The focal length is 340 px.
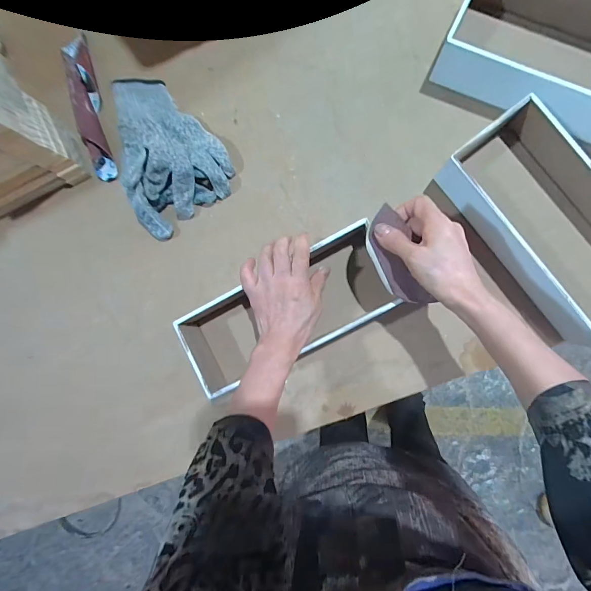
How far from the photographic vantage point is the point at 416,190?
43.2 centimetres

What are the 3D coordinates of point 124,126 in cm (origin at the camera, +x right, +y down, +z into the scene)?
(-21.4, -21.1, 42.0)

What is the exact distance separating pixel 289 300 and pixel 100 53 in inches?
18.00

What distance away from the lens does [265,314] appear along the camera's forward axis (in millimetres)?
375

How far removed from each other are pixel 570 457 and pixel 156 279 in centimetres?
48.9

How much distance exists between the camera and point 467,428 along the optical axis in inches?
44.11

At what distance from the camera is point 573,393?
24.5 centimetres

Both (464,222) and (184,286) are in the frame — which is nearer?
(464,222)

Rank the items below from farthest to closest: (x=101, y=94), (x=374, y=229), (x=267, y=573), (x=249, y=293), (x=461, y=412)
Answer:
(x=461, y=412) > (x=101, y=94) > (x=249, y=293) > (x=374, y=229) > (x=267, y=573)

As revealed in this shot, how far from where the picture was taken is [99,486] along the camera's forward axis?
49.5 centimetres

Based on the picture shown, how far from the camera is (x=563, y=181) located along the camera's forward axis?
39.6cm

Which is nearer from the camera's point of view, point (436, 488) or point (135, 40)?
point (135, 40)

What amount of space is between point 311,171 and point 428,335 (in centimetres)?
26.3

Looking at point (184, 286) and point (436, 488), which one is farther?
point (436, 488)

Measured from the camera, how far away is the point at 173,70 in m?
0.472

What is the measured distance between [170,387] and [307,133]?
386 mm

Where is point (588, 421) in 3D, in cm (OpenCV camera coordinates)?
(20.3, 8.7, 23.3)

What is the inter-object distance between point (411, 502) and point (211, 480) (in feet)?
0.978

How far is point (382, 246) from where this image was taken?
338 mm

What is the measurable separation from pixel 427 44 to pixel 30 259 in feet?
2.062

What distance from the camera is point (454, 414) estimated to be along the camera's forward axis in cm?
112.4

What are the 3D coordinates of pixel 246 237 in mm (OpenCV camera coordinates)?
(-68, -80, 459)

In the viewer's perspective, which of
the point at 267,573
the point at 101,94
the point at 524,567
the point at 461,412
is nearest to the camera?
the point at 267,573
